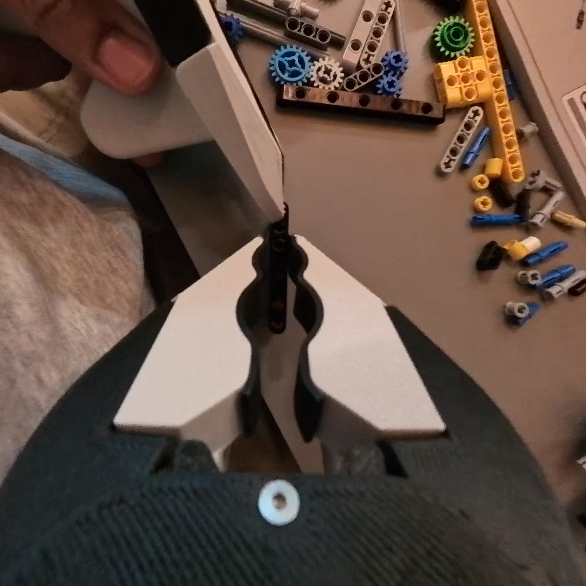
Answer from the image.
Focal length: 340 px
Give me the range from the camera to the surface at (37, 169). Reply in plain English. The range from the camera to the surface at (37, 169) is 0.154m.
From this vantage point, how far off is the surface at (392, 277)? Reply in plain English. From the look of it, the surface at (392, 277) is 0.178m from the camera.
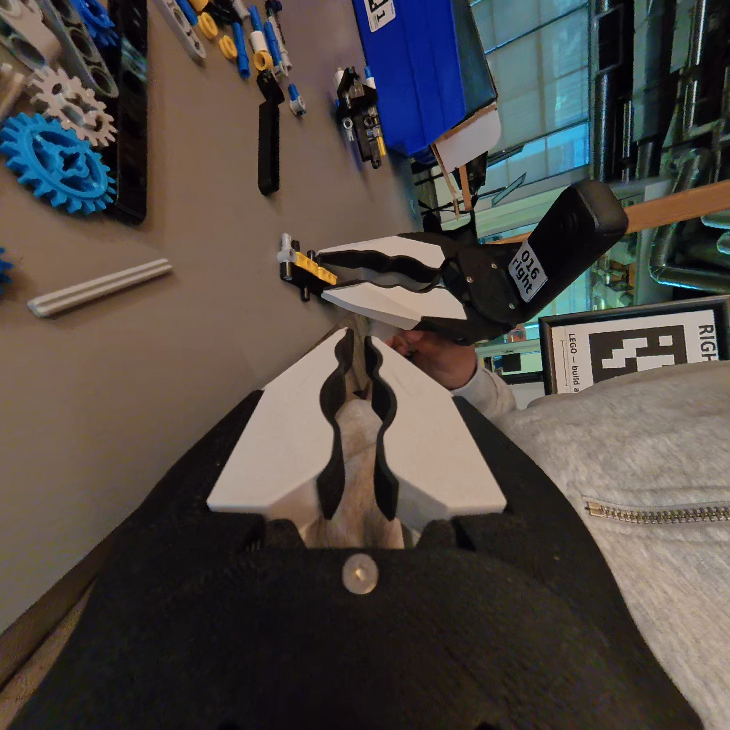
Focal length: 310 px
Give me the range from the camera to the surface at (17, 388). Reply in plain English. The range from the camera to the surface at (17, 388) is 0.069m.
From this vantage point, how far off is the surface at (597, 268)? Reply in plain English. From the look of it, the surface at (597, 268) is 4.907m from the camera.
